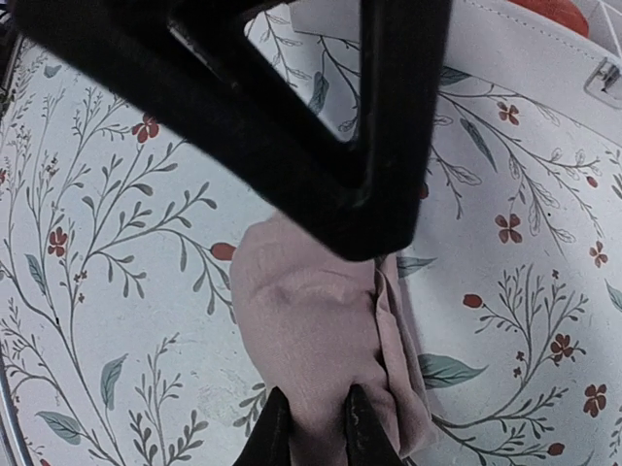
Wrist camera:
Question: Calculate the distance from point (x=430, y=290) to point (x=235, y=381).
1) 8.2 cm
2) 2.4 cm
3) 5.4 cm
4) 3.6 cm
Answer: 1) 8.2 cm

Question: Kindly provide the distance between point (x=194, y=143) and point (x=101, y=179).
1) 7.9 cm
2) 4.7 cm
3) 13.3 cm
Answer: 3) 13.3 cm

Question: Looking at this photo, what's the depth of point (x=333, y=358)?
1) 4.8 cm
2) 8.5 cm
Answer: 2) 8.5 cm

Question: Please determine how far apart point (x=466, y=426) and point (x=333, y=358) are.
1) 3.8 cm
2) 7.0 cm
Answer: 2) 7.0 cm

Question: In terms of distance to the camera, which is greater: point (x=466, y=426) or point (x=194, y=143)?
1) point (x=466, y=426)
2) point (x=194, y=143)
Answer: 1) point (x=466, y=426)

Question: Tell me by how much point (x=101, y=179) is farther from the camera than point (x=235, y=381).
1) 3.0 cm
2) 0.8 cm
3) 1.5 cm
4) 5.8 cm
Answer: 1) 3.0 cm

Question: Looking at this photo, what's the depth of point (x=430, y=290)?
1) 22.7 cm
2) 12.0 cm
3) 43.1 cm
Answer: 2) 12.0 cm

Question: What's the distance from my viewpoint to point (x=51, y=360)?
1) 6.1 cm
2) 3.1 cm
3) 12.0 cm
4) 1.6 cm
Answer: 3) 12.0 cm

